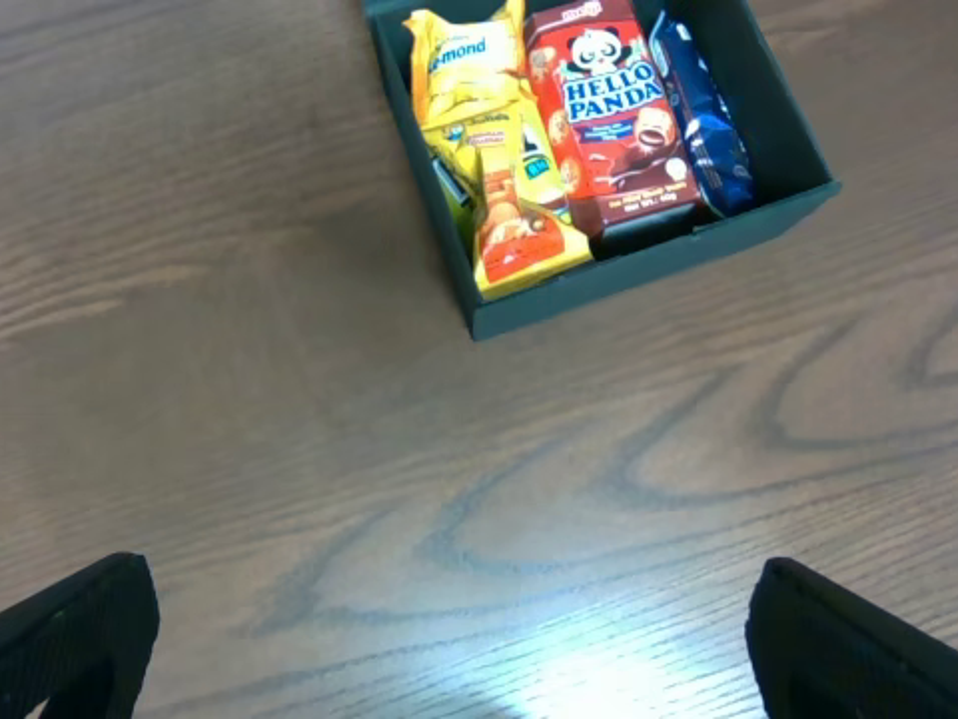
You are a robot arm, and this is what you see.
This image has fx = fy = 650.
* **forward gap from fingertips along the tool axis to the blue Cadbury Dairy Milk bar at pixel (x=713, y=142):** 329 mm.
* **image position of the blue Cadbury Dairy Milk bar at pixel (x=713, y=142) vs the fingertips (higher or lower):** Higher.
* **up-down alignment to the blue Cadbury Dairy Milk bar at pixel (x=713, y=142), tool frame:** Up 20 mm.
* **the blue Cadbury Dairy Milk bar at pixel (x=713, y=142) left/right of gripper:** Right.
